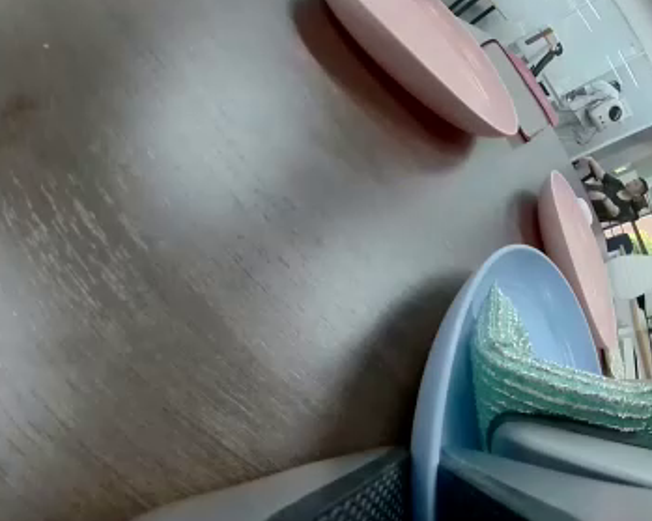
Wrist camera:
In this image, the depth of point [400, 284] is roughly 12.7 cm.
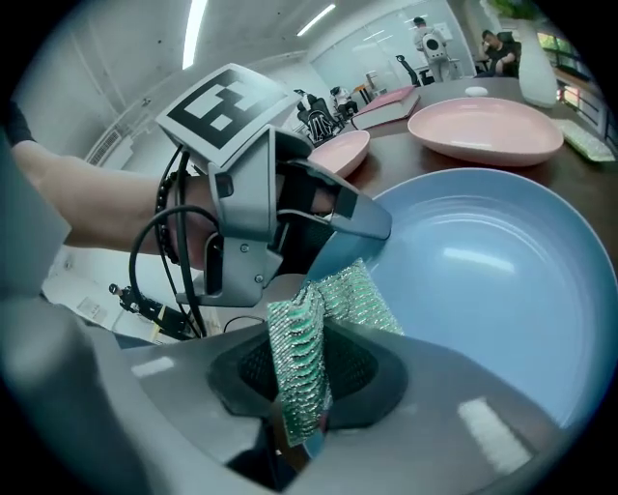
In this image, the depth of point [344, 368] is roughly 5.7 cm.
